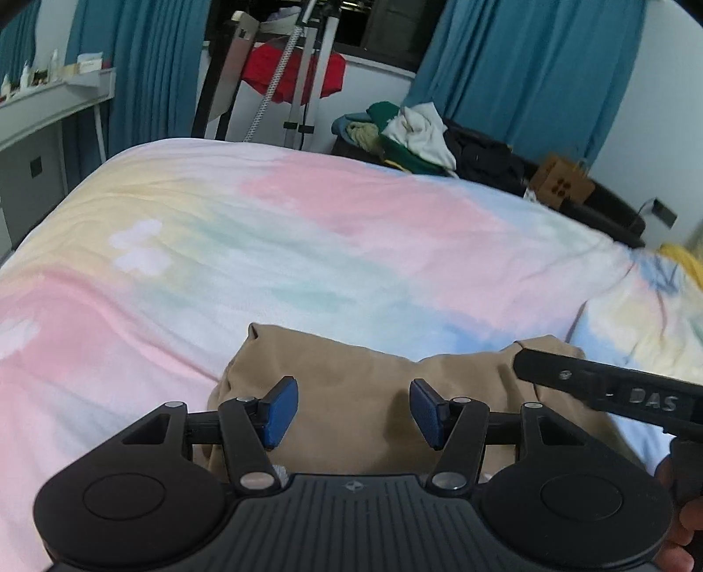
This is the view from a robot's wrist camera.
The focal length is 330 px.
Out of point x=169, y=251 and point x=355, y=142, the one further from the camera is point x=355, y=142.
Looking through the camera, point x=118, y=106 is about 103.8 cm away.
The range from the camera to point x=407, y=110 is 108.5 cm.
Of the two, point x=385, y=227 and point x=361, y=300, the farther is point x=385, y=227.
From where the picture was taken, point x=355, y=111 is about 135.0 cm away.
